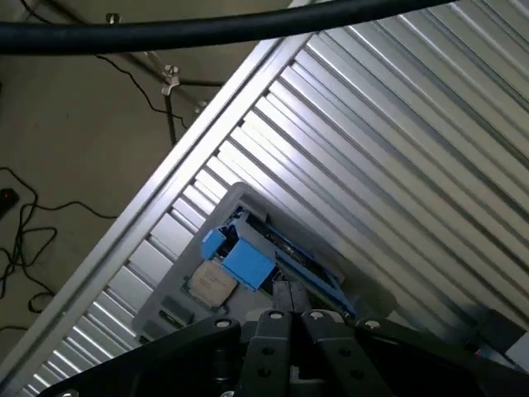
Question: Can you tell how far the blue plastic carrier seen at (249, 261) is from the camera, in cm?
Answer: 18.8 cm

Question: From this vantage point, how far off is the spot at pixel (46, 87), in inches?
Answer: 48.8 in

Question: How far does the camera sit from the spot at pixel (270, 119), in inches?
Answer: 13.4 in

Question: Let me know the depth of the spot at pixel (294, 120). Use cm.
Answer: 33.8 cm

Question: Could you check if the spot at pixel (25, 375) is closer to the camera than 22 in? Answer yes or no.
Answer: yes

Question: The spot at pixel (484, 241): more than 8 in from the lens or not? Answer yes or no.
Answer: yes

